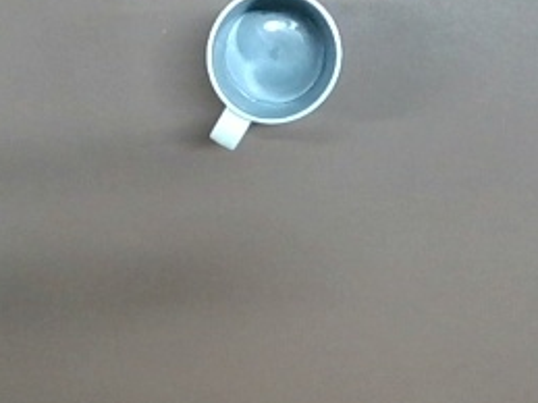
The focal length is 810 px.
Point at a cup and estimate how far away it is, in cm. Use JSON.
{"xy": [277, 48], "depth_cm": 57.6}
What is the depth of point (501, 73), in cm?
59.7
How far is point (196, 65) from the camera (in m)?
0.593
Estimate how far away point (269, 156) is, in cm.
60.5
